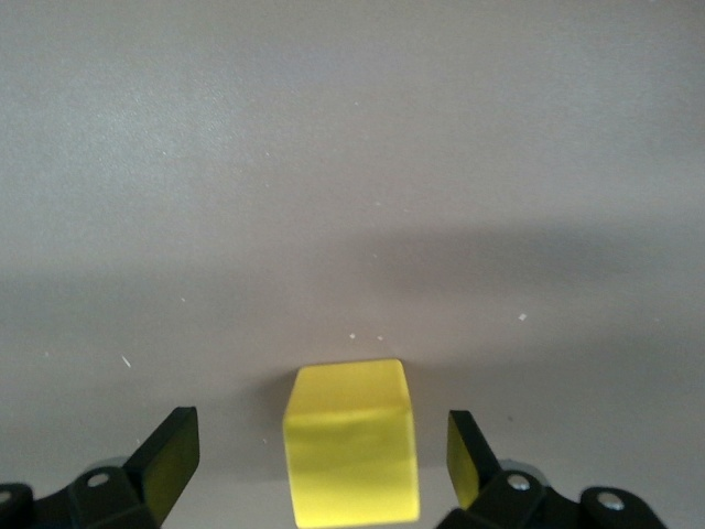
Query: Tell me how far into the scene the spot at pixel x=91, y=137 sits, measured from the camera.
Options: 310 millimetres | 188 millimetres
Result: 188 millimetres
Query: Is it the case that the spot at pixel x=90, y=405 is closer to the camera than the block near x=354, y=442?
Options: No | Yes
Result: No
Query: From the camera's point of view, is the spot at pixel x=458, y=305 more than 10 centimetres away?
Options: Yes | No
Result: Yes
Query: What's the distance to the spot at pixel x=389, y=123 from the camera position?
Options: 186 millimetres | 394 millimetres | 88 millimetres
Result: 186 millimetres
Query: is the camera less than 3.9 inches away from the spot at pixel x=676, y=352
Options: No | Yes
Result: No
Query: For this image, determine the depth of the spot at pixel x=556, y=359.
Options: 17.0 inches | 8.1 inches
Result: 8.1 inches
